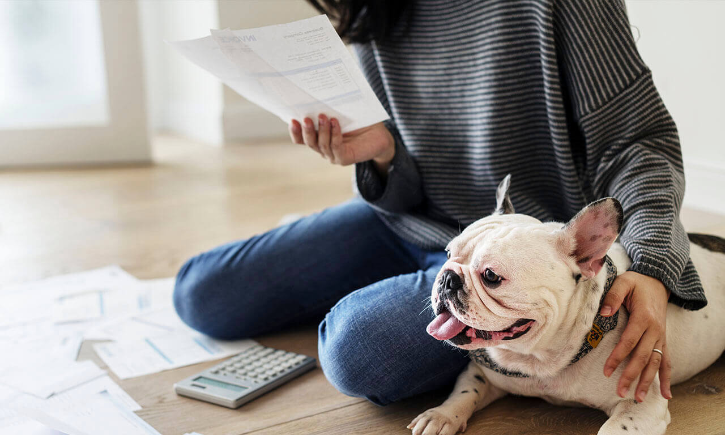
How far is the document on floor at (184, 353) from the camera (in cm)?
143.9
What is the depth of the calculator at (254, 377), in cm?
128.0
